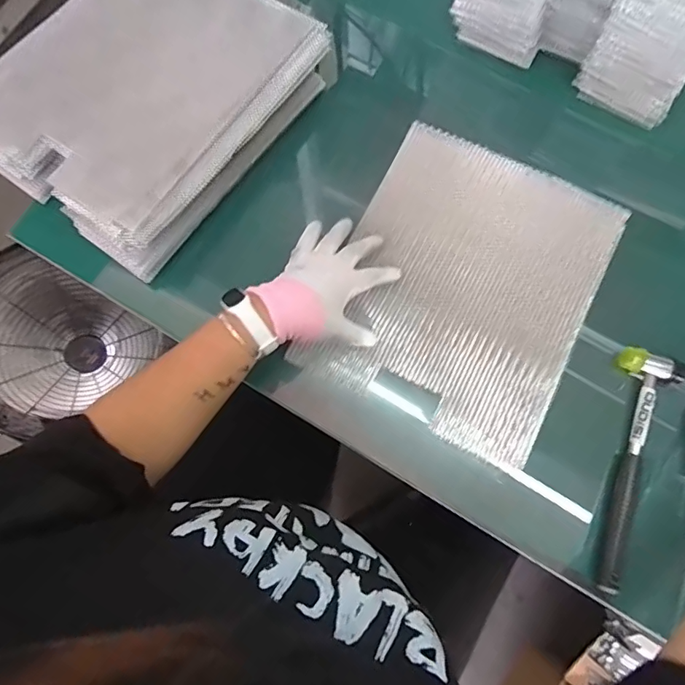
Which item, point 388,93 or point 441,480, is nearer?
point 441,480

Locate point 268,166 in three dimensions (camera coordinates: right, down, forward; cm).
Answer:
(-9.6, -22.8, 64.5)

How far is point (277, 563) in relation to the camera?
1.063ft

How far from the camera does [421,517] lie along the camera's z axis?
731 mm

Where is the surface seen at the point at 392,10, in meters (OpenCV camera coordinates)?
(0.088, -0.588, 0.881)

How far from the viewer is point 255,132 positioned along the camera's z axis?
22.58 inches

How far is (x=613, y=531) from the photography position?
48.4 cm

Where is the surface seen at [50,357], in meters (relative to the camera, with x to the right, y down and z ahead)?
(-0.592, 0.030, 1.009)

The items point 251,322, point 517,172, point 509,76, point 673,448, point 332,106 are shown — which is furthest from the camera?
point 332,106

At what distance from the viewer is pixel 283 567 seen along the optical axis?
325 millimetres

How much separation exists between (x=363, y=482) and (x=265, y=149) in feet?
2.499

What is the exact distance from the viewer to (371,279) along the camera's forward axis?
21.03 inches

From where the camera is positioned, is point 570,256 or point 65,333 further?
point 65,333

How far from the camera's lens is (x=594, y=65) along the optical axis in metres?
0.567

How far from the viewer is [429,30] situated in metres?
0.901

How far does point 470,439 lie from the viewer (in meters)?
0.522

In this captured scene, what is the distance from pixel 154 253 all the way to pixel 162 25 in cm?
25.7

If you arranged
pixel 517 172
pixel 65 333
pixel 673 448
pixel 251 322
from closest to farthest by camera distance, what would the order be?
pixel 251 322 → pixel 673 448 → pixel 517 172 → pixel 65 333

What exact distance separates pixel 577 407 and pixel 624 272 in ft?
0.646

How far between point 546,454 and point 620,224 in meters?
0.324

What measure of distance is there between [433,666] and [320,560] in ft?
0.312

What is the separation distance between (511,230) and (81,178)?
488 millimetres
